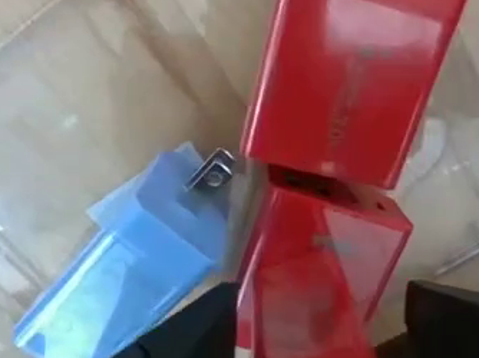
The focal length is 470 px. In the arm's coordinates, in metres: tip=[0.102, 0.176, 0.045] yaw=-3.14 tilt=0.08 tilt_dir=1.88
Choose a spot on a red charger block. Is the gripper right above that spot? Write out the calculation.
Red charger block: pixel (366, 19)
Spot straight below the gripper: (329, 304)
Error right in the picture: about 0.010 m
Error up in the picture: about 0.061 m
Picture right, in the arm's axes = (cos(yaw), sin(yaw)) = (cos(-3.14), sin(-3.14)) = (-1.000, -0.002)
Picture up, in the arm's axes = (-sin(yaw), cos(yaw)) = (0.002, -1.000)
Move = error right * picture right + error up * picture up = 0.010 * (-1.000, -0.002) + 0.061 * (0.002, -1.000) = (-0.010, -0.061) m
New position = tip + move = (0.102, 0.176) + (-0.010, -0.061) = (0.092, 0.115) m
Distance to move = sqrt((-0.010)^2 + (-0.061)^2) = 0.062 m
Lined up (within 0.02 m)? 0.062 >= 0.02, so no
